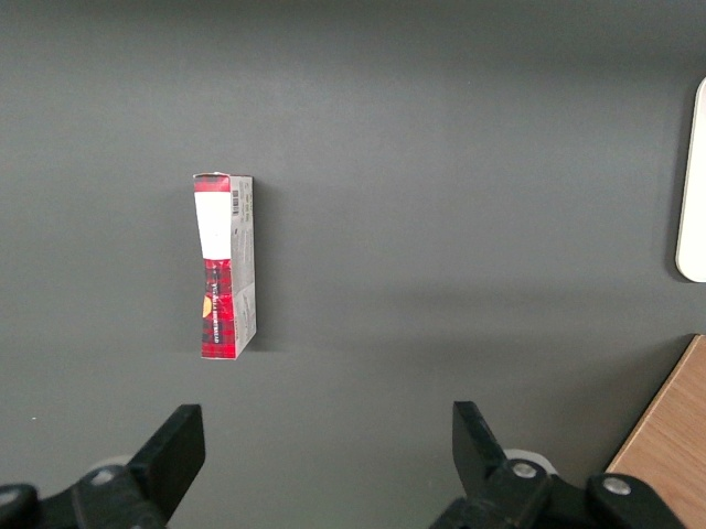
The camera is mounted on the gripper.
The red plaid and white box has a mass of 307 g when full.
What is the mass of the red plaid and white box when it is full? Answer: The box has a mass of 307 g when full.
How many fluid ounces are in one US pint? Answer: 16 US fluid ounces
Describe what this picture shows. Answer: Two black gripper fingers reach in from the bottom over a plain grey surface holding a slim red and white box, with part of a white object and a wooden item at the right edge.
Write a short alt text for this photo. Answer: A narrow red plaid and white box lies on a grey surface in front of a black gripper.
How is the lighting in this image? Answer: The lighting is soft and somewhat dim, with gentle shadows on the grey surface.
Find the depth of the carton at (225, 267). Tell me briefly. Answer: Roughly 0.469 m from the viewpoint.
